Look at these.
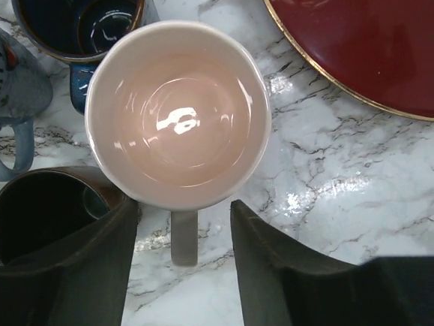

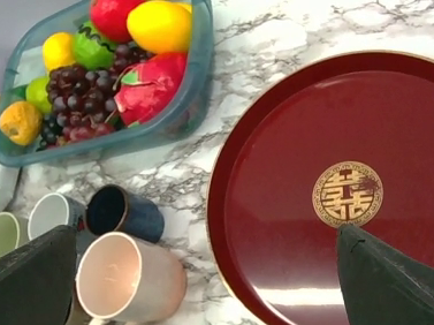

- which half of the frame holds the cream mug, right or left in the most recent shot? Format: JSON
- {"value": "left"}
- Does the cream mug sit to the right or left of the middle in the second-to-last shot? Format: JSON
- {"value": "left"}
